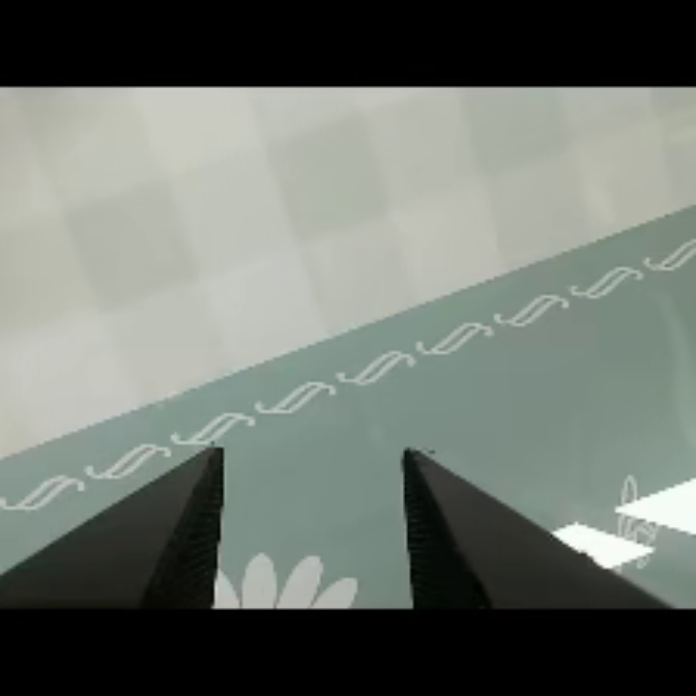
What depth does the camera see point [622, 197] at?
about 30.7 centimetres
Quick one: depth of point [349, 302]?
about 29.3 centimetres
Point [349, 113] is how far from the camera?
about 28.1 centimetres
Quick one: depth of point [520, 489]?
about 32.1 centimetres
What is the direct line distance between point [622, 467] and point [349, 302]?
about 14.5 centimetres
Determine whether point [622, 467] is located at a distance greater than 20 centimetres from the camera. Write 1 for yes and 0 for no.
1
